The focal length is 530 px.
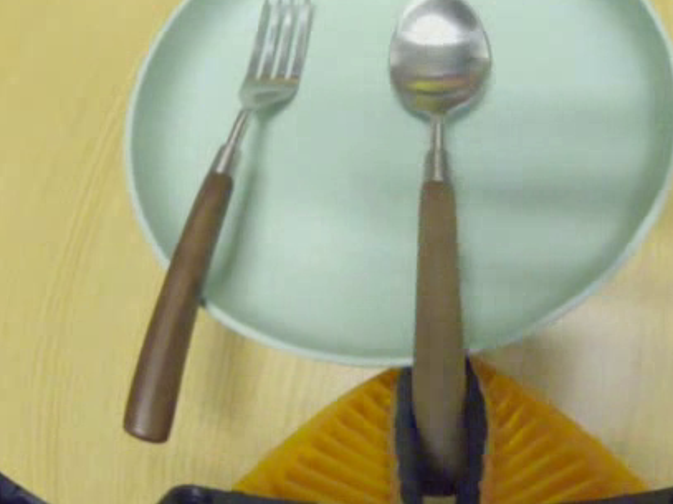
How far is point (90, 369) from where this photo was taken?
0.203m

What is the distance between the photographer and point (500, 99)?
0.604 ft

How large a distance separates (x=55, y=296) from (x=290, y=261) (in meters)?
0.117

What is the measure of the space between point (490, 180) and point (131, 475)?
198 millimetres

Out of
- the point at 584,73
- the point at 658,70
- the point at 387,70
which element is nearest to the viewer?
the point at 658,70

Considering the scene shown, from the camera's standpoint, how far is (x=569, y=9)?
0.590ft

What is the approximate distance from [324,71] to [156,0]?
0.128 metres

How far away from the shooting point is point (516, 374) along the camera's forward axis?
165 millimetres

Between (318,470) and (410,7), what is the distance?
192 mm

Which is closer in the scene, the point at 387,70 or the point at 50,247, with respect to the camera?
the point at 387,70

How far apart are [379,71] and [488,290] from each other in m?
0.106

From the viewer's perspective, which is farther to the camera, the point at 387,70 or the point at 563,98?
the point at 387,70

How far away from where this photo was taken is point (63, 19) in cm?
26.7

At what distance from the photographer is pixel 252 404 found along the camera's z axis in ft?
0.605

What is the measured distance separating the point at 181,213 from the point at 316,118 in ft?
0.222

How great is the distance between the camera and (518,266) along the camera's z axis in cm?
16.7

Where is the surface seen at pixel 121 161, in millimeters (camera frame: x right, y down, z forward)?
(-99, -41, 225)

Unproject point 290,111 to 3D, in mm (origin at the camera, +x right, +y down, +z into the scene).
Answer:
(-20, -62, 205)

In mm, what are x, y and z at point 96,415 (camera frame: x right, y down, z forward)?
(-104, 84, 198)

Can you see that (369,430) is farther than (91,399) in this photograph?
No

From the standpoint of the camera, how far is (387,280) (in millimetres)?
179

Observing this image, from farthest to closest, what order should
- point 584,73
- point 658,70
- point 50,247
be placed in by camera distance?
point 50,247
point 584,73
point 658,70

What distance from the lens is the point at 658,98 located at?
0.152 m
